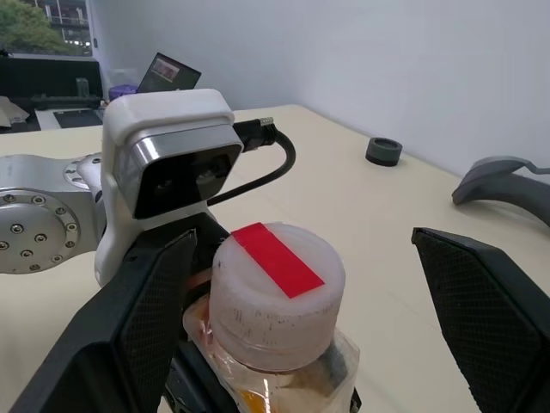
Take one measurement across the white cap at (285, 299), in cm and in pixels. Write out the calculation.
Actual size ~ 3.6 cm
Edge pixels: (211, 282), (337, 312)
Size in pixels = sqrt((337 - 211)**2 + (312 - 282)**2) = 130 px
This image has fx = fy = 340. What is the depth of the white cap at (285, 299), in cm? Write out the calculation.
Depth = focal length * actual size / size in pixels = 340 * 3.6 / 130 = 9.4 cm
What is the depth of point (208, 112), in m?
0.124
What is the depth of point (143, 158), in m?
0.109
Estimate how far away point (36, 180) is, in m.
0.186
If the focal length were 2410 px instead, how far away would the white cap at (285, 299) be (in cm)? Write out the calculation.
Depth = focal length * actual size / size in pixels = 2410 * 3.6 / 130 = 66.7 cm
